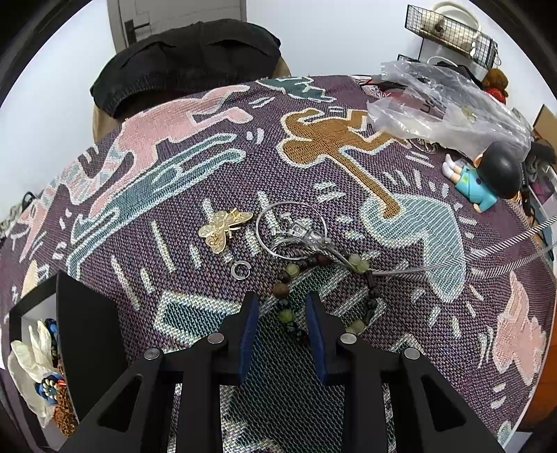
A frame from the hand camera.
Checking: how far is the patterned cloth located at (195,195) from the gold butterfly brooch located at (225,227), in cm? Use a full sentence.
distance from the patterned cloth located at (195,195) to the gold butterfly brooch located at (225,227) is roughly 5.0 cm

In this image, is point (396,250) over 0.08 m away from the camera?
yep

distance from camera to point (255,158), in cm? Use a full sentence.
The camera is separated from point (255,158) by 19.5 cm.

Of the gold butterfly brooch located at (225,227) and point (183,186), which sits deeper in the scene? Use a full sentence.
Of the gold butterfly brooch located at (225,227) and point (183,186), the one farther from the camera is point (183,186).

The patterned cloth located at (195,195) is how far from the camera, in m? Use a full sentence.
The distance from the camera to the patterned cloth located at (195,195) is 0.174 m.

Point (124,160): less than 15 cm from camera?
nope

